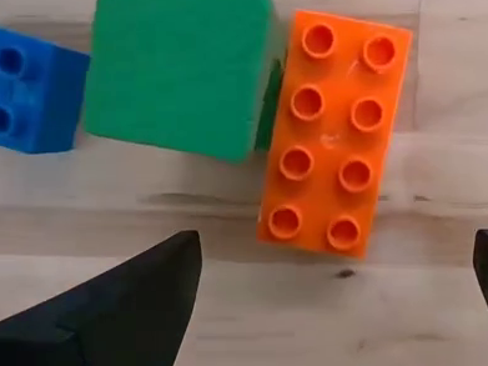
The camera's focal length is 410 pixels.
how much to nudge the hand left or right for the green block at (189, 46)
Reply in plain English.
Maybe 3.0 cm left.

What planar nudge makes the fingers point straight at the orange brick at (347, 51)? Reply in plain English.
0.1 cm right and 4.9 cm up.

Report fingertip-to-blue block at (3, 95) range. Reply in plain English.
Roughly 10.2 cm.

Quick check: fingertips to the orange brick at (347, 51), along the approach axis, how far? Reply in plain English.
1.3 cm or so.

